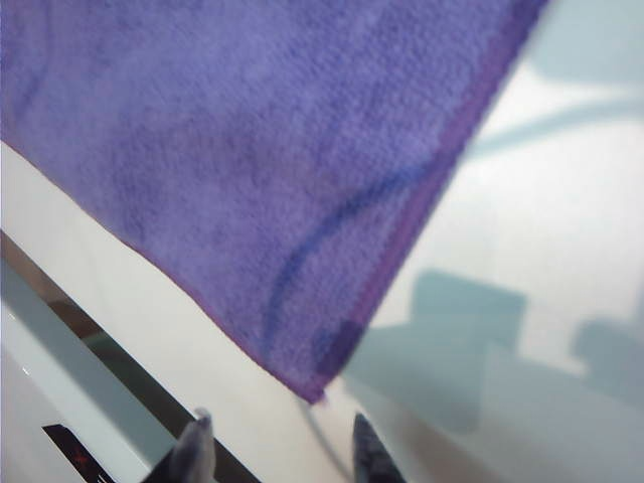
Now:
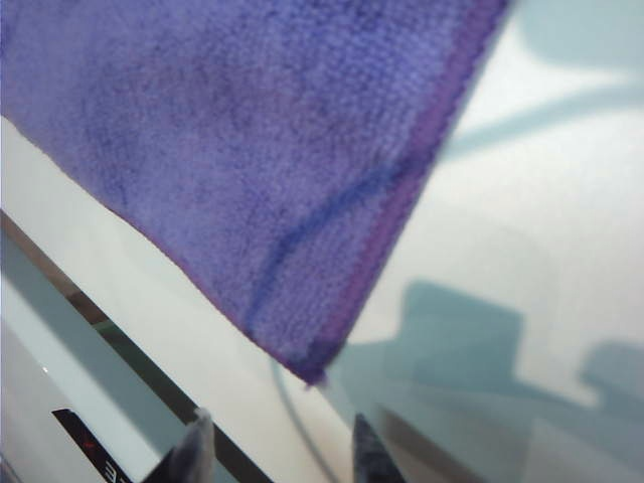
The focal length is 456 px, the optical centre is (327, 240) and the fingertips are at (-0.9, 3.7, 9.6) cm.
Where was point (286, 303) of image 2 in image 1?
[293, 333]
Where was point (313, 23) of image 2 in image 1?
[330, 119]
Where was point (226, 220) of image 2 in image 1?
[241, 261]
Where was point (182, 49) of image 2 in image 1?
[214, 123]
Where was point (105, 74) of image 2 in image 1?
[137, 134]
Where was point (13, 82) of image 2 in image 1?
[40, 128]
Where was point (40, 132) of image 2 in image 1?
[66, 176]
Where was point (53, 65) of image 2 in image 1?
[85, 120]
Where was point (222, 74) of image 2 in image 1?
[248, 146]
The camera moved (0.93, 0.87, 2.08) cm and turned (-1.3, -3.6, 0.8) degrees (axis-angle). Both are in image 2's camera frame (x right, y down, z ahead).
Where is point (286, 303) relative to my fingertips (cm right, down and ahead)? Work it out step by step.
In image 1: (293, 333)
Lens distortion: small
Without the rotation = (293, 333) rotated by (1.3, 3.6, -0.8) degrees = (323, 322)
Shift in x = 323 − 286 = 37 px
Pixels from centre = 323 − 327 = -4 px
Depth = (focal length × move right − pixels from centre × move ahead) / shift = (456 × 0.93 − (-4) × 2.08) / 37 = (424.08 − (-8.32)) / 37 = 432.4 / 37 = 11.7 cm
Right of the camera = (x − centre x) × depth / focal length = (286 − 327) × 11.7 / 456 = -1.1 cm
Down from the camera = (y − centre y) × depth / focal length = (303 − 240) × 11.7 / 456 = 1.6 cm
Offset = (right, down, depth) − fingertips = (-1.1, 1.6, 11.7) − (-0.9, 3.7, 9.6) = (-0.2, -2.1, 2.1) cm
Is that point where the fingertips would close? no
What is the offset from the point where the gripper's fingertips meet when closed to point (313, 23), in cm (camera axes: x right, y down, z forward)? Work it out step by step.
In image 1: (330, 119)
Lens distortion: small
Without the rotation = (330, 119) rotated by (1.3, 3.6, -0.8) degrees = (357, 107)
Shift in y = 107 − 23 = 84 px
Pixels from centre = 107 − 240 = -133 px
Depth = (focal length × move down − pixels from centre × move ahead) / shift = (456 × 0.87 − (-133) × 2.08) / 84 = (396.72 − (-276.64)) / 84 = 673.36 / 84 = 8.0 cm
Right of the camera = (x − centre x) × depth / focal length = (313 − 327) × 8.0 / 456 = -0.2 cm
Down from the camera = (y − centre y) × depth / focal length = (23 − 240) × 8.0 / 456 = -3.8 cm
Offset = (right, down, depth) − fingertips = (-0.2, -3.8, 8.0) − (-0.9, 3.7, 9.6) = (0.7, -7.5, -1.6) cm
Is that point where the fingertips would close? no
